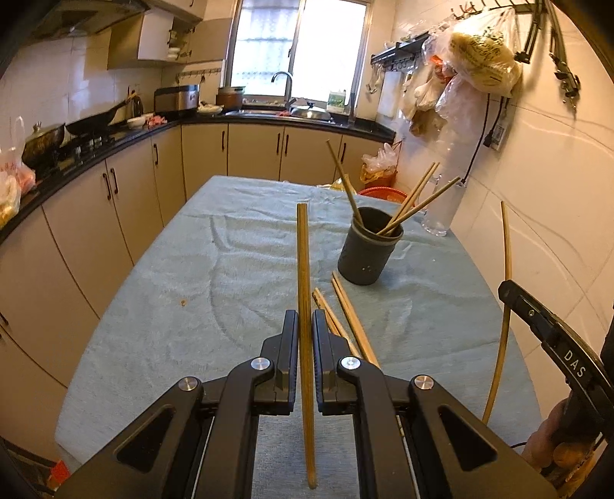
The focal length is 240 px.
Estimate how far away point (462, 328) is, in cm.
32.1
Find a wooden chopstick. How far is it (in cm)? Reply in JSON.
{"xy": [306, 349], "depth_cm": 10.8}
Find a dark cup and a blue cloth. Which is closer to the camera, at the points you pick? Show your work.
Dark cup: at (365, 253), depth ≈ 33.5 cm
Blue cloth: at (225, 257), depth ≈ 37.2 cm
Compare the depths: 33.5 < 37.2
Closer: dark cup
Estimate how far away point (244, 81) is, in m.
1.62
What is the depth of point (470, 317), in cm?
34.2
